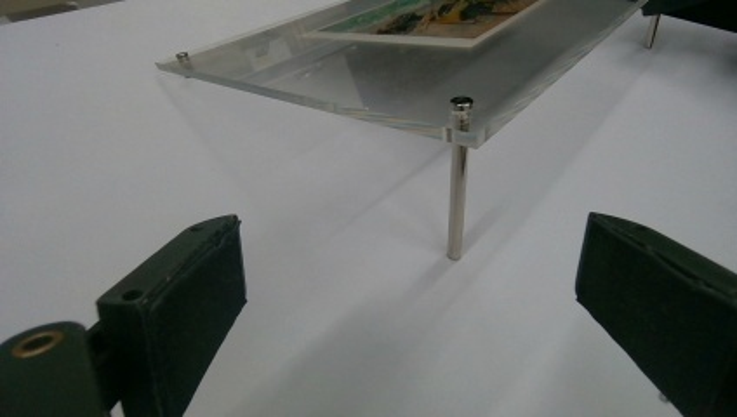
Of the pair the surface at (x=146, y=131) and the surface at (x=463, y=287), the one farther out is the surface at (x=146, y=131).
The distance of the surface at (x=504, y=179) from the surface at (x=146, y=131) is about twenty centimetres.
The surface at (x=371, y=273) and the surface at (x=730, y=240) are seventeen centimetres apart.
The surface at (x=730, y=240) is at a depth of seventeen centimetres.
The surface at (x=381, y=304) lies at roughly fifteen centimetres from the camera.
